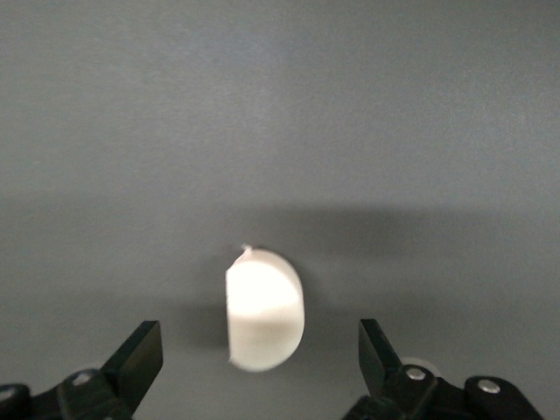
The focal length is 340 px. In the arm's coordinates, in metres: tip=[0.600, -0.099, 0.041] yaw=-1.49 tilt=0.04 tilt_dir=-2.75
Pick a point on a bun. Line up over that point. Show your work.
Bun: pixel (262, 315)
Going straight down, the gripper lands at: (263, 323)
Gap right in the picture ≈ 0.000 m
Gap up in the picture ≈ 0.004 m
Picture right, in the arm's axes = (cos(yaw), sin(yaw)) = (cos(-1.49), sin(-1.49)) = (0.081, -0.997)
Picture up, in the arm's axes = (-sin(yaw), cos(yaw)) = (0.997, 0.081)
Move = gap right × picture right + gap up × picture up = 0.000 × (0.081, -0.997) + 0.004 × (0.997, 0.081) = (0.004, 0.000) m
Target = tip + move = (0.600, -0.099) + (0.004, 0.000) = (0.604, -0.099) m
Distance to move = √(0.004² + 0.000²) = 0.004 m
Lined up before moving (within 0.02 m)? 0.004 < 0.02, so yes
